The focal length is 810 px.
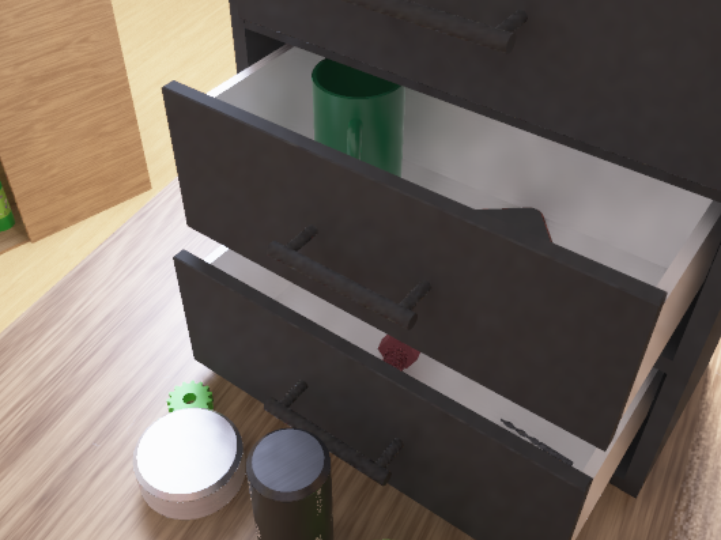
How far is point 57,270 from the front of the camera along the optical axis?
1914mm

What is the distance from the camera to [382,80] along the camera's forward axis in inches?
24.37

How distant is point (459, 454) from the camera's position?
0.542 m

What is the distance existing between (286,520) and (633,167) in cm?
29.7

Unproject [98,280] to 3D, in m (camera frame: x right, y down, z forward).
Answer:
(-0.264, 0.011, 0.807)

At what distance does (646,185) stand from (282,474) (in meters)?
0.314

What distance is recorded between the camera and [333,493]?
638mm

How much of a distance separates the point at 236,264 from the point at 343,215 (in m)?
0.212

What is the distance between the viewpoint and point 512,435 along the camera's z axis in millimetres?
510

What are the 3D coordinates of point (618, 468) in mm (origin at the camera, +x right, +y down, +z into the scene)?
(201, 155, 641)

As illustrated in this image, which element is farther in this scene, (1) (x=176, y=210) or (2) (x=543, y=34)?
(1) (x=176, y=210)

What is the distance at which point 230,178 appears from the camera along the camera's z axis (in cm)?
55.4

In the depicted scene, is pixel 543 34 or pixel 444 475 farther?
pixel 444 475

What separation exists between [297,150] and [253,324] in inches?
6.70

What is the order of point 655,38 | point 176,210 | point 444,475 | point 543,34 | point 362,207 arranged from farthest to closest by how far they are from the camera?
point 176,210 > point 444,475 > point 362,207 > point 543,34 > point 655,38

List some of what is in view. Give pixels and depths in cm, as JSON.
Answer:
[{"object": "can", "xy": [189, 463], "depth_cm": 61.6}, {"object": "gear", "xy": [189, 395], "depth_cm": 69.5}]

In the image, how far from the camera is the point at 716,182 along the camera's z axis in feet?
1.411

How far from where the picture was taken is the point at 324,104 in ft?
1.890
